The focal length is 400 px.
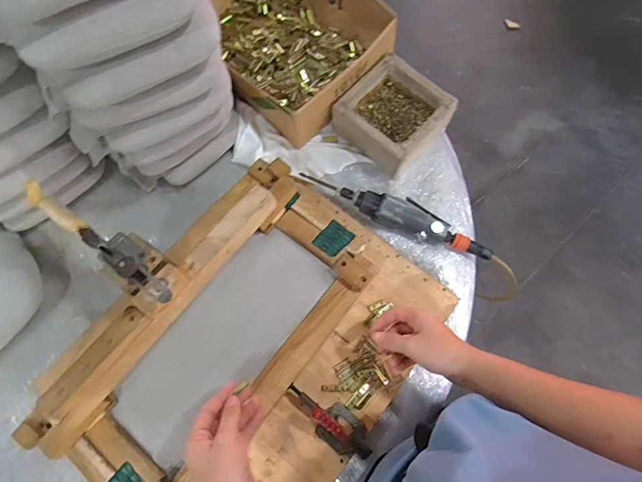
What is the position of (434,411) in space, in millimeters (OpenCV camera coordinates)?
(186, 276, 640)

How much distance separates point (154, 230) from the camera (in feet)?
2.41

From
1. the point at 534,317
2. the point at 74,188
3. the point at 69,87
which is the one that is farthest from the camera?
the point at 534,317

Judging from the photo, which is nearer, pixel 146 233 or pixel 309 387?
pixel 309 387

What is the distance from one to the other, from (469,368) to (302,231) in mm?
331

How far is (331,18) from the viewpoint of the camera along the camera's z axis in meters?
0.85

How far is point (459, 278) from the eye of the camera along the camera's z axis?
2.360ft

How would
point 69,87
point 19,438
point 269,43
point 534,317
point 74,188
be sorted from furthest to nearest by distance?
point 534,317, point 269,43, point 74,188, point 19,438, point 69,87

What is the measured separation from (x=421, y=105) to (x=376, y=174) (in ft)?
0.54

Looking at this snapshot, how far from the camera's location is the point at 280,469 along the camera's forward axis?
599 mm

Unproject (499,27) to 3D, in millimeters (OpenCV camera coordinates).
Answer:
(912, -1088, 1993)

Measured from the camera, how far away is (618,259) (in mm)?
1485

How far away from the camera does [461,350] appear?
0.49 meters

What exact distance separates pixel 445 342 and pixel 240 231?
1.092 ft

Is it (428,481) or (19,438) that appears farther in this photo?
(19,438)

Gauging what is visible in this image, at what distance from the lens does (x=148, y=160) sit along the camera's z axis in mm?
628

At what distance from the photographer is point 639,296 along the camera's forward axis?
4.730 ft

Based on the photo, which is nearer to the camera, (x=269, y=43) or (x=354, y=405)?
(x=354, y=405)

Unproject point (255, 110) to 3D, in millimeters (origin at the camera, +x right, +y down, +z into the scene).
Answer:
(-122, -249, 775)

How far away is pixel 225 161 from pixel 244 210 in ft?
0.69

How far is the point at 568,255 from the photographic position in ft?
4.89

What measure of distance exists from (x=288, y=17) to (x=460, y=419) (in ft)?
2.81

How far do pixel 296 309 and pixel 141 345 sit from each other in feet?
0.72
